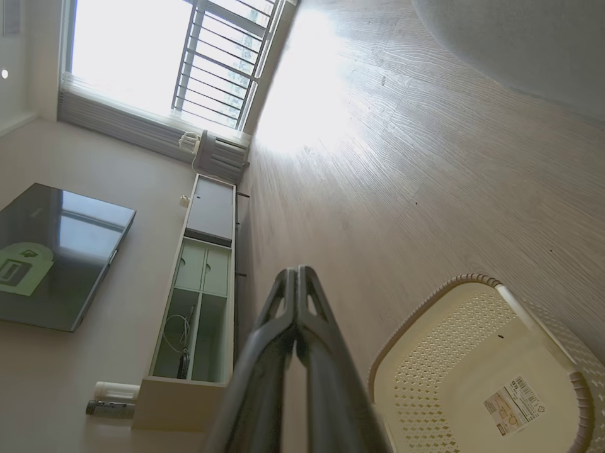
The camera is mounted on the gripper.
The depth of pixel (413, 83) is 89.9 cm.
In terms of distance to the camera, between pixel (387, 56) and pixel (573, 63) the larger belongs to pixel (387, 56).
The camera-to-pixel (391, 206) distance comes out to 85.1 cm.
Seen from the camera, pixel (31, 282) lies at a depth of 162.6 cm.
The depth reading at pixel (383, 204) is 89.4 cm.
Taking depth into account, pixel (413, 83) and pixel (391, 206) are 37.0 cm apart.
